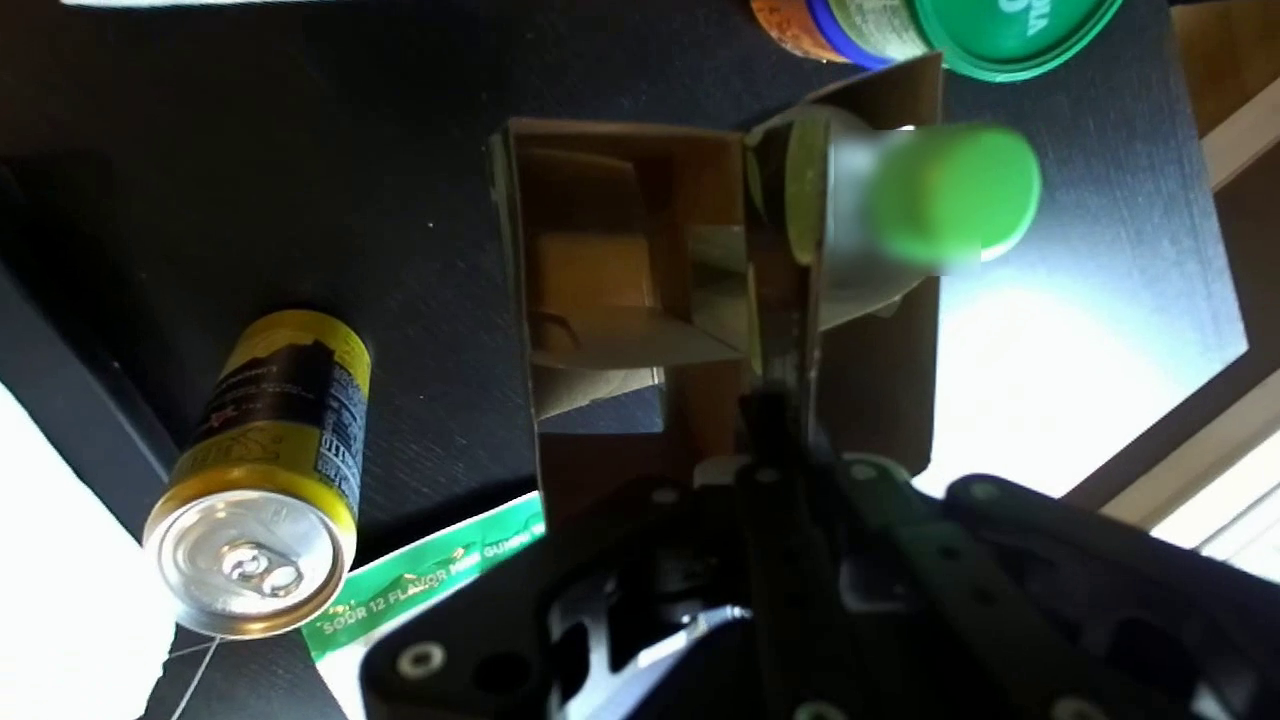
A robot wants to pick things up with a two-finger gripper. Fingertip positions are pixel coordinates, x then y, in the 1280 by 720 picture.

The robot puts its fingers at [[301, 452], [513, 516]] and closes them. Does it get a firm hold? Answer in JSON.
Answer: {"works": false, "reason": "finger_hits_object"}

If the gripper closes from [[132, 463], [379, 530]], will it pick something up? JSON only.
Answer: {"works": true}

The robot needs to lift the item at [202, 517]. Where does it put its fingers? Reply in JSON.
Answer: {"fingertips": [[122, 483], [386, 519]]}

